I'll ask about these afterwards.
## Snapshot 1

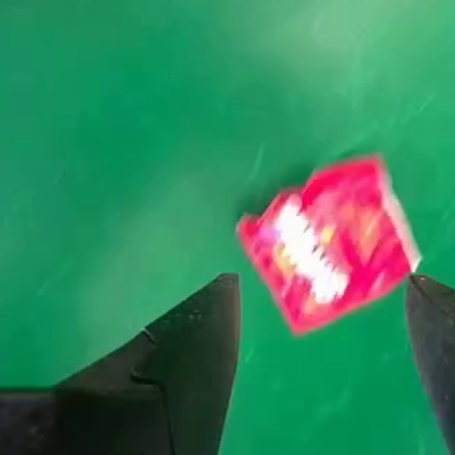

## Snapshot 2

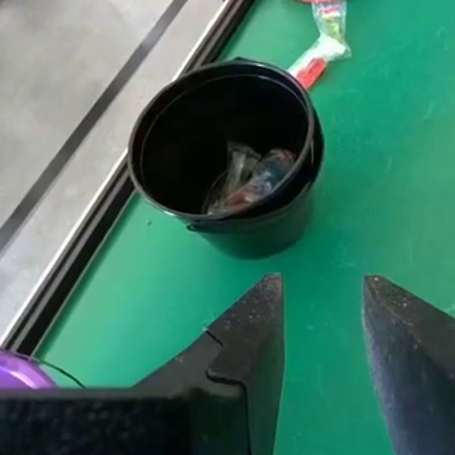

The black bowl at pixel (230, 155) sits 35 centimeters from the gripper's fingertips.
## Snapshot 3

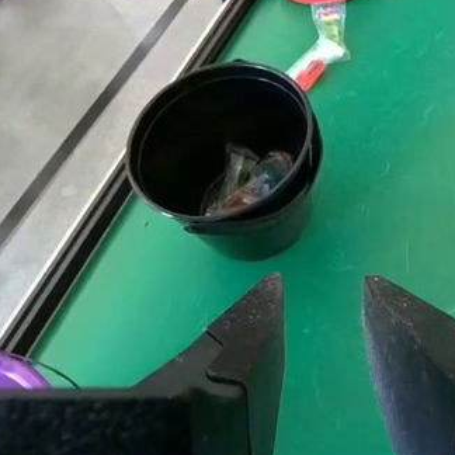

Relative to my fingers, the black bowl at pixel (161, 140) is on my left.
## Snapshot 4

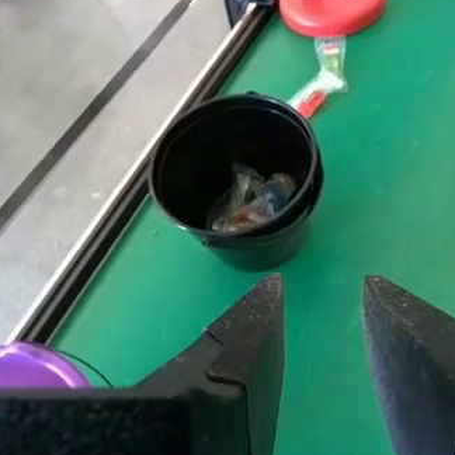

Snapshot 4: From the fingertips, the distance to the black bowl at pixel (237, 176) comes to 38 centimeters.
